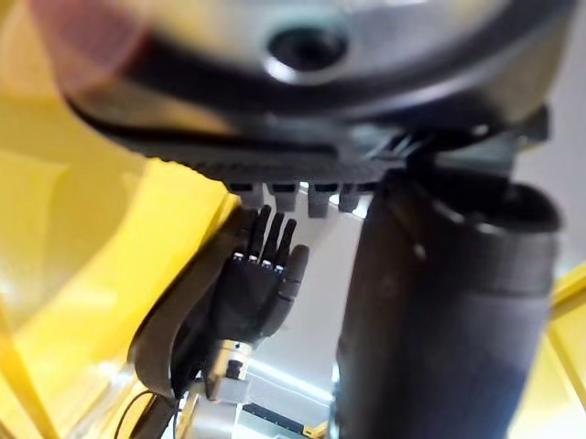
> is the surface at <143, 120> closer than 1 inch to the camera
True or false?
false
> What distance is the surface at <424, 322> from the camera at in inches?
2.0 inches
> camera to the surface at <493, 73> distance pls
Give it in inches.
1.8 inches
> how far is the surface at <461, 244> from the surface at <143, 120> in real life
Give it in inches.
2.5 inches
